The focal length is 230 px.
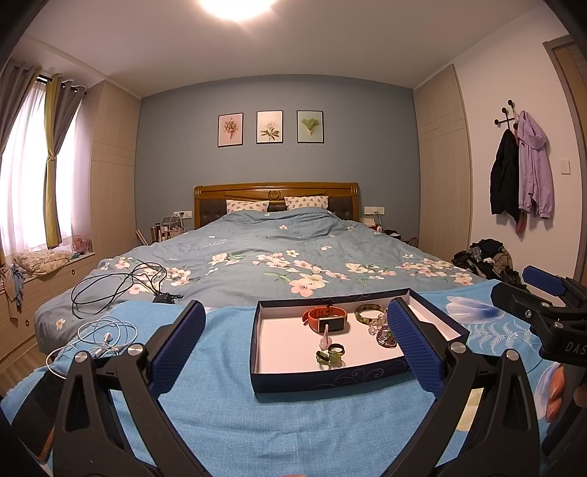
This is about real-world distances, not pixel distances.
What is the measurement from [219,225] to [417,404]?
184.1 cm

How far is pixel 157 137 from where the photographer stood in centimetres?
224.5

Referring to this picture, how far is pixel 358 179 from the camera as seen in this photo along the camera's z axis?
243.2cm

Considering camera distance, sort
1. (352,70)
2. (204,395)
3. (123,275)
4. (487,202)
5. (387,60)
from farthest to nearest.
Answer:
(352,70), (387,60), (487,202), (123,275), (204,395)

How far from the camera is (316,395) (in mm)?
202

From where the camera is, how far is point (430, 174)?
2213mm

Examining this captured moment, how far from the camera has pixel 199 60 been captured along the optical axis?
1.68m

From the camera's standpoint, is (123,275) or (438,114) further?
(438,114)

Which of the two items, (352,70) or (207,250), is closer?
(207,250)

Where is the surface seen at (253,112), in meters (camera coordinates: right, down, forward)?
(-0.481, -1.408, 2.262)

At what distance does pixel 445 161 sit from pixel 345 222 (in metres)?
1.30

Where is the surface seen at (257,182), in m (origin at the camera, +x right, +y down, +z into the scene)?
(-0.418, -0.592, 2.396)

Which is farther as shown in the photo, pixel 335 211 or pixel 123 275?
pixel 335 211

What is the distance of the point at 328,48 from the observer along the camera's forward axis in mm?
1663

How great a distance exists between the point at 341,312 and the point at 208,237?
1272mm

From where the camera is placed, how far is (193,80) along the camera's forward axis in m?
2.07

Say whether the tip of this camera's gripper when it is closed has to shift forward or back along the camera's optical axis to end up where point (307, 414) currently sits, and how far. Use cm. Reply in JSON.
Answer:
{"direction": "forward", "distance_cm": 4.5}

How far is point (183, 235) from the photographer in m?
1.55

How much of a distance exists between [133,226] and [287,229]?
82.35 inches

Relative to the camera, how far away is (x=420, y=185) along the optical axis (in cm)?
246.1

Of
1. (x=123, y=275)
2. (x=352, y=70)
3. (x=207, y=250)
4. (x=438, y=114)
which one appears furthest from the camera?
(x=352, y=70)

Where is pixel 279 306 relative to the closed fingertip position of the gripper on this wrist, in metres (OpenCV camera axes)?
(-0.030, 0.086, 0.252)

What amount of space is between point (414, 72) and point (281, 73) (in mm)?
1579

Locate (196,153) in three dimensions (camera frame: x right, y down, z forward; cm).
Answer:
(-114.8, -96.4, 231.2)

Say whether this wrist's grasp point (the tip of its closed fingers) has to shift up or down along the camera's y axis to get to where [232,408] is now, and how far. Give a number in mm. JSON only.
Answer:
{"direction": "down", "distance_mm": 143}

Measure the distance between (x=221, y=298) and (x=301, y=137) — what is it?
218.6 centimetres

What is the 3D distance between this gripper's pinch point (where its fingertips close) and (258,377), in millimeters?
137
